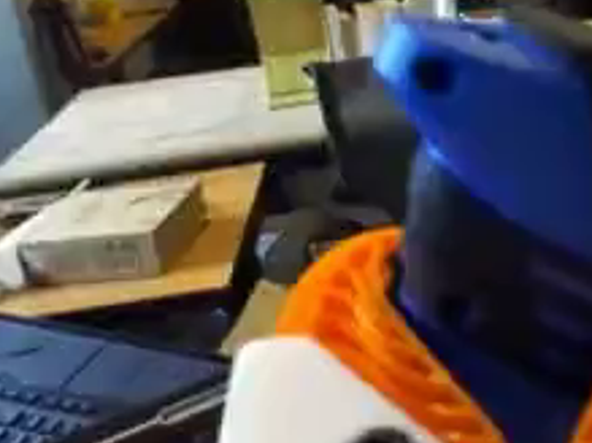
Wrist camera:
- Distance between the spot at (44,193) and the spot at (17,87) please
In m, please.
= 0.86
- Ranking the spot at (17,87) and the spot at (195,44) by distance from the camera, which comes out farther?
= spot at (195,44)
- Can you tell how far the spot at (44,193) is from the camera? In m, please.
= 2.10
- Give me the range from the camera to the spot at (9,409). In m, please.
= 0.93
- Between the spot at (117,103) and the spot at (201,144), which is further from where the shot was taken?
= spot at (117,103)
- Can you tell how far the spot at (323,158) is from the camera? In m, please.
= 2.02
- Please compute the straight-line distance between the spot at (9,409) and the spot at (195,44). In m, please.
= 3.77
